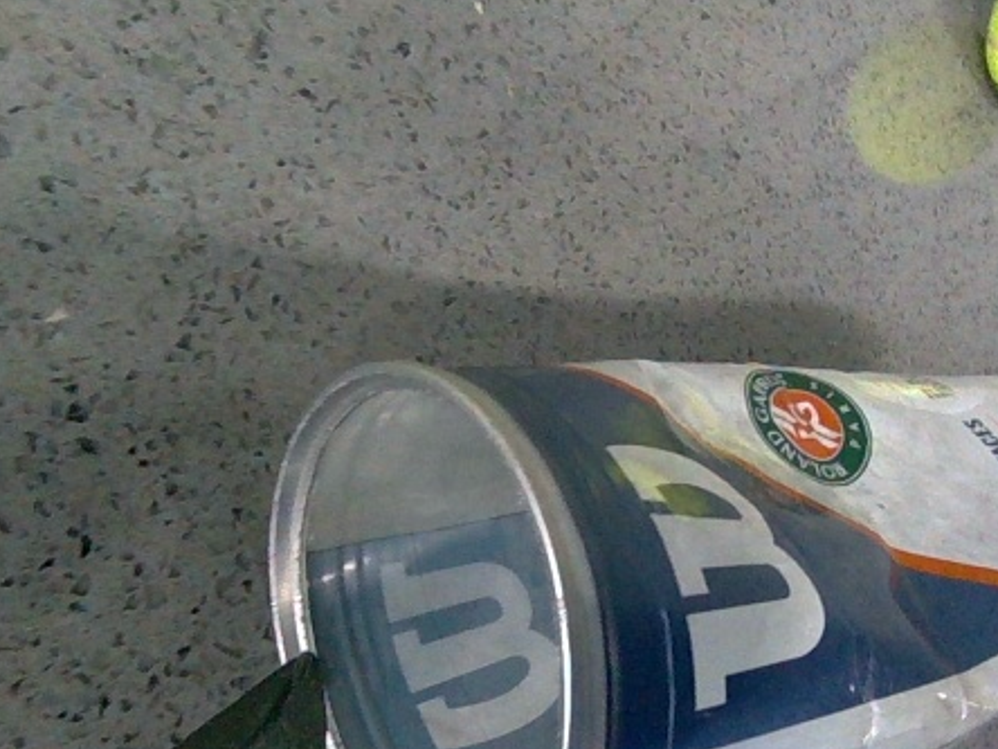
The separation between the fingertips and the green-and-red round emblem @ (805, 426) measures 8.5 centimeters.
